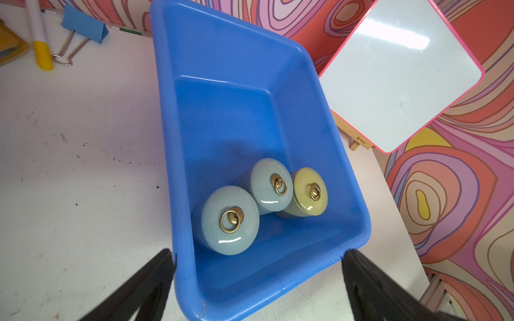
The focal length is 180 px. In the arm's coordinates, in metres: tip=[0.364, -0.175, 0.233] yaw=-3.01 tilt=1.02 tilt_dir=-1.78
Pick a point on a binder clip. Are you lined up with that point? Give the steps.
Binder clip: pixel (83, 24)
Spot straight below the gripper: (186, 255)
Error right in the picture ≈ -0.218 m
Error up in the picture ≈ 0.316 m
Picture right, in the arm's axes = (cos(yaw), sin(yaw)) = (cos(-3.01), sin(-3.01)) = (-0.991, -0.131)
Picture up, in the arm's axes = (-sin(yaw), cos(yaw)) = (0.131, -0.991)
Move = error right · picture right + error up · picture up = -0.218 · (-0.991, -0.131) + 0.316 · (0.131, -0.991) = (0.257, -0.285) m
New position = tip + move = (0.364, -0.175) + (0.257, -0.285) = (0.621, -0.460) m
Length of the move = √(0.257² + (-0.285)²) = 0.384 m
Lined up (within 0.02 m)? 0.384 ≥ 0.02, so no
